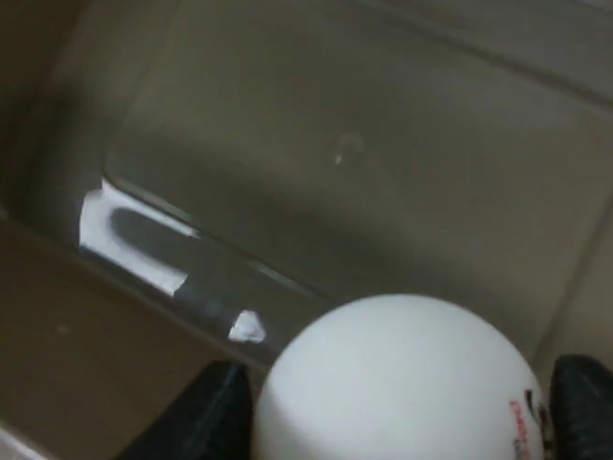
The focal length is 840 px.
**Question:** the depth at point (219, 230)? Tell me briefly.
**Answer:** That's 11.9 in.

**Question:** Along the viewing direction, how far away is point (173, 167)? Tell me briefly.
**Answer:** I'd say 12.3 in.

**Question:** closer one? point (134, 177) / point (575, 388)
Tell me briefly.
**Answer:** Point (575, 388) is closer to the camera.

**Question:** Estimate how far point (460, 160) lies from point (219, 230) in the physical scene. Tell me briefly.
**Answer:** 3.5 in

**Question:** Report the depth value at point (20, 311). Tell me briefly.
**Answer:** Maybe 11.0 in.

**Question:** does point (460, 160) sit closer to the lens than point (301, 446) does
**Answer:** no

